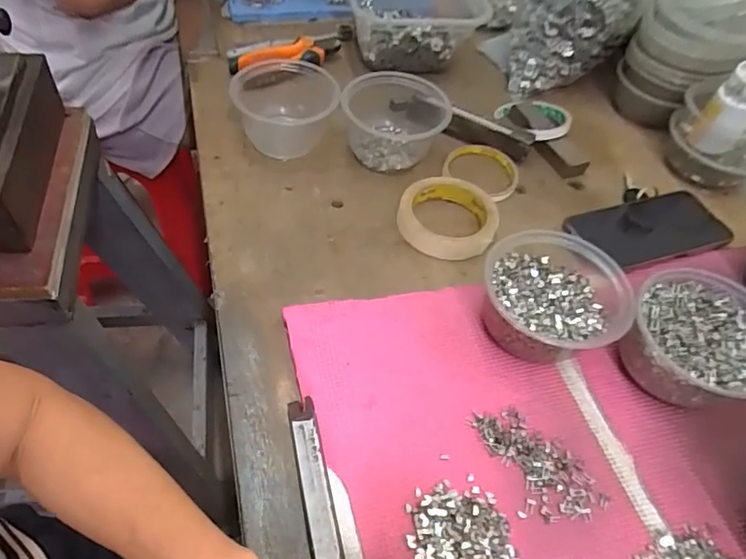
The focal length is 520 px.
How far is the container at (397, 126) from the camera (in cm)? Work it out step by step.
Opposite edges: (343, 112), (452, 112)
Actual span: about 12.3 cm
Span in pixels = 452 - 343 = 109 px
Depth = focal length * actual span / span in pixels = 520 * 12.3 / 109 = 58.7 cm
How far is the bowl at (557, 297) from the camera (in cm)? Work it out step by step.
Opposite edges: (483, 299), (635, 299)
Actual span: about 12.9 cm
Span in pixels = 635 - 483 = 152 px
Depth = focal length * actual span / span in pixels = 520 * 12.9 / 152 = 44.1 cm
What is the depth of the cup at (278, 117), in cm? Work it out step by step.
Opposite edges: (229, 96), (340, 96)
Actual span: about 12.5 cm
Span in pixels = 340 - 229 = 111 px
Depth = focal length * actual span / span in pixels = 520 * 12.5 / 111 = 58.6 cm
